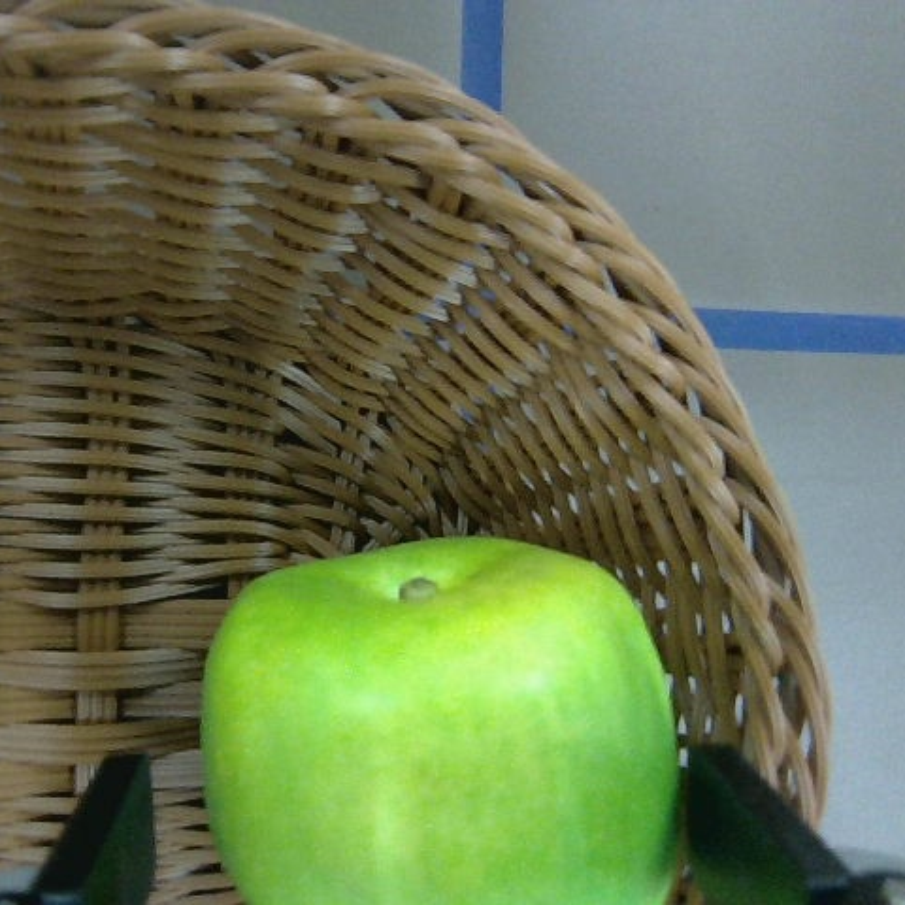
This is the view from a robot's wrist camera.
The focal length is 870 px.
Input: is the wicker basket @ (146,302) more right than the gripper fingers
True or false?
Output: False.
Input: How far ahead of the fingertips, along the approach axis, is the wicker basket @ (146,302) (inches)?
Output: ~1.4 in.
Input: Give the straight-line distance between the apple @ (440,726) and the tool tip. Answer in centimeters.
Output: ~3.7 cm.
